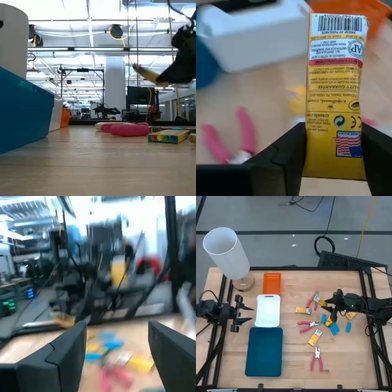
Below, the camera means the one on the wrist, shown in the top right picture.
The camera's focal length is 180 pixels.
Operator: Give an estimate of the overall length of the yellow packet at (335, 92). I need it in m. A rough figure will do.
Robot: around 0.09 metres
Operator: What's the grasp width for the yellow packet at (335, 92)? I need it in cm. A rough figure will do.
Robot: around 3 centimetres
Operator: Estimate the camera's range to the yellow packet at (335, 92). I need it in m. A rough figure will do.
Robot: around 0.09 metres
